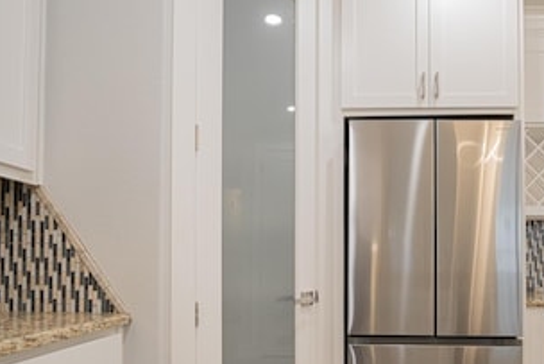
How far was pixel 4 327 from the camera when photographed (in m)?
1.51

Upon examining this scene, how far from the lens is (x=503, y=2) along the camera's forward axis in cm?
252

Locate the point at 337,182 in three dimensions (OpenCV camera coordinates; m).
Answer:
(0.33, 0.01, 2.52)

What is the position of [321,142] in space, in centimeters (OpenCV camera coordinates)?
(25, -18, 251)

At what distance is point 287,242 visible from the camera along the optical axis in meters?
2.33

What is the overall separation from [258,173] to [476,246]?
41.9 inches

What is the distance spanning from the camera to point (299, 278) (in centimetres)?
234

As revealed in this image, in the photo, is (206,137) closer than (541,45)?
Yes

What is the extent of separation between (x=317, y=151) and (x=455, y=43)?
0.87 meters

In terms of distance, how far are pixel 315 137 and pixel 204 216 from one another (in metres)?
0.76

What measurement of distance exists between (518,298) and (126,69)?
192cm

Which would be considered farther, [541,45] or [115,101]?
[541,45]

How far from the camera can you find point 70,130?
2.01 metres

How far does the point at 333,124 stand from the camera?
101 inches

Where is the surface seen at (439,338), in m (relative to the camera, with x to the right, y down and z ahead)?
(0.79, 0.73, 2.24)

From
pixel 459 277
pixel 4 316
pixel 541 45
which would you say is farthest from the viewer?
pixel 541 45

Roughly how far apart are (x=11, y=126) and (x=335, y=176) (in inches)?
53.4

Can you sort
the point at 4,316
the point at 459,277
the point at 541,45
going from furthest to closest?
the point at 541,45 > the point at 459,277 > the point at 4,316

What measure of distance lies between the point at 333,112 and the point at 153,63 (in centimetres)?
94

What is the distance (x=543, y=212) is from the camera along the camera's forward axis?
2.69 meters

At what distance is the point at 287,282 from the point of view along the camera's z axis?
7.52ft

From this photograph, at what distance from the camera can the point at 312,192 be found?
8.01 ft

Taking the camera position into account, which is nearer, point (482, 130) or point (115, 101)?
point (115, 101)
